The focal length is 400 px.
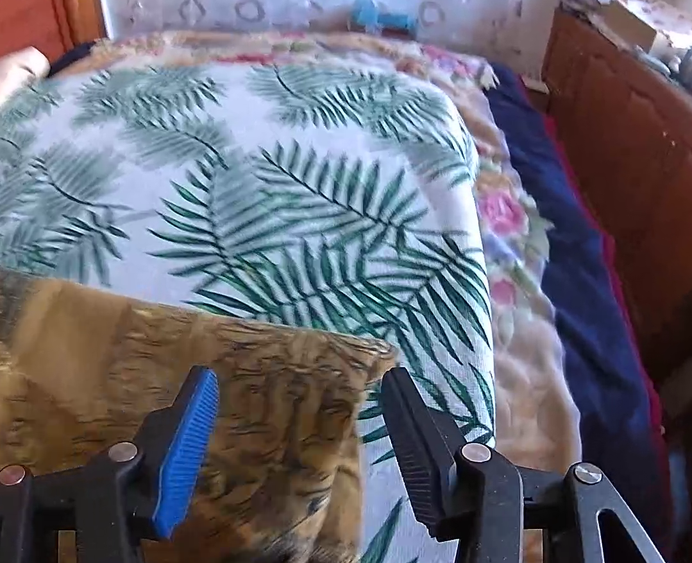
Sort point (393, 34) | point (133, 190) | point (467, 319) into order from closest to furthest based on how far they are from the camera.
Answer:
1. point (467, 319)
2. point (133, 190)
3. point (393, 34)

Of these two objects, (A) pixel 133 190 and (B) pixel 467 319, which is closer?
(B) pixel 467 319

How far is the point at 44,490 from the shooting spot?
57mm

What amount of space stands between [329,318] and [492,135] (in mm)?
804

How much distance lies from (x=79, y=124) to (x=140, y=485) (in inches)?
15.12

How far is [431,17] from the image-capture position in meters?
1.578

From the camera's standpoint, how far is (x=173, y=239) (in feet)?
0.722

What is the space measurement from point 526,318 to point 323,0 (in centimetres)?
177.7

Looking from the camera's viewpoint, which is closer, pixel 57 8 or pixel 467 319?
pixel 467 319

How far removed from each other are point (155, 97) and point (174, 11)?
1881 millimetres

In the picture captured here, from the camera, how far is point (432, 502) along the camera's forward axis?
0.072m

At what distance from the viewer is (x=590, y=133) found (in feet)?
4.337

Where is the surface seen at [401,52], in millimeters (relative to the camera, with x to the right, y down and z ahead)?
(191, -712, 1098)

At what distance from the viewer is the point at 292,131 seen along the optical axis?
0.991 ft

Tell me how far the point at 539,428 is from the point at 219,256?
0.421 m

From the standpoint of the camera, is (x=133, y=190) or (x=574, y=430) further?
(x=574, y=430)

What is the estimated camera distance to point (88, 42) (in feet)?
3.236

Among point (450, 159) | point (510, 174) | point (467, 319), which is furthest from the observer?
point (510, 174)

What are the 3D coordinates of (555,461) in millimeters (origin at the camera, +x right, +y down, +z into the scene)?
(258, 212, 397)

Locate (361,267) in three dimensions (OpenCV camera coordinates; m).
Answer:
(0.008, -0.008, 0.219)

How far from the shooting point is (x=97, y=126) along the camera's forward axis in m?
0.307

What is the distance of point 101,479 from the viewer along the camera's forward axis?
0.060 m

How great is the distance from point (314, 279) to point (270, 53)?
3.572ft
